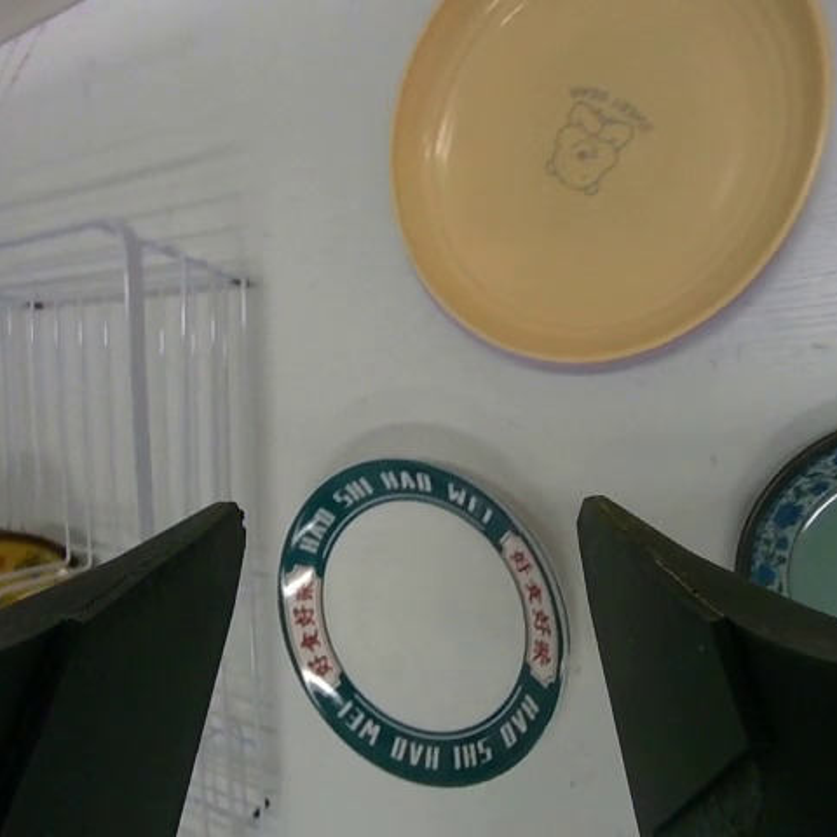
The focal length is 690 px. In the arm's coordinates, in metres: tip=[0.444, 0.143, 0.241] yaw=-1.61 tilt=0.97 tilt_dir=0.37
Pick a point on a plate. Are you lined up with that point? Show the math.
Plate: pixel (607, 157)
Going straight down, the gripper lands at: (643, 456)
Error right in the image ~ -0.011 m
Error up in the image ~ 0.140 m
Image right, in the arm's axes = (cos(yaw), sin(yaw)) = (cos(-1.61), sin(-1.61)) = (-0.039, -0.999)
Image up, in the arm's axes = (-sin(yaw), cos(yaw)) = (0.999, -0.039)
Move = error right * image right + error up * image up = -0.011 * (-0.039, -0.999) + 0.140 * (0.999, -0.039) = (0.140, 0.006) m
New position = tip + move = (0.444, 0.143) + (0.140, 0.006) = (0.584, 0.149) m
Distance to move = sqrt(0.140**2 + 0.006**2) = 0.140 m
Lined up (within 0.02 m)? 0.140 >= 0.02, so no
